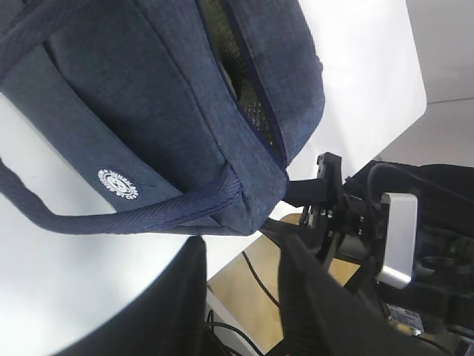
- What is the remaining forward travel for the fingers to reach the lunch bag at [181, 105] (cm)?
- Approximately 6.1 cm.
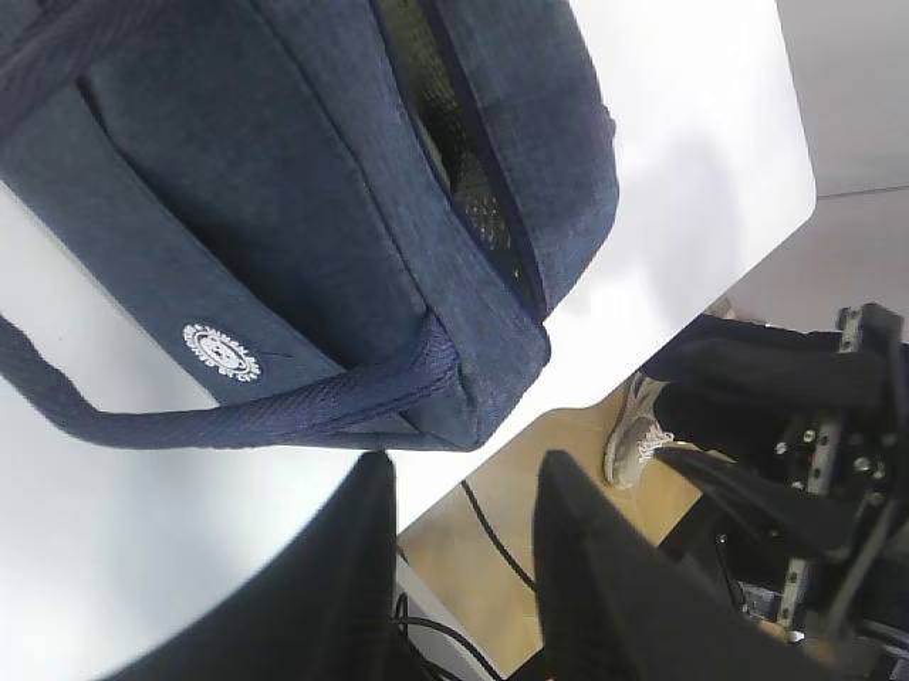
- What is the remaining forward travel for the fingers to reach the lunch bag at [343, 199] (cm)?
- Approximately 6.3 cm.
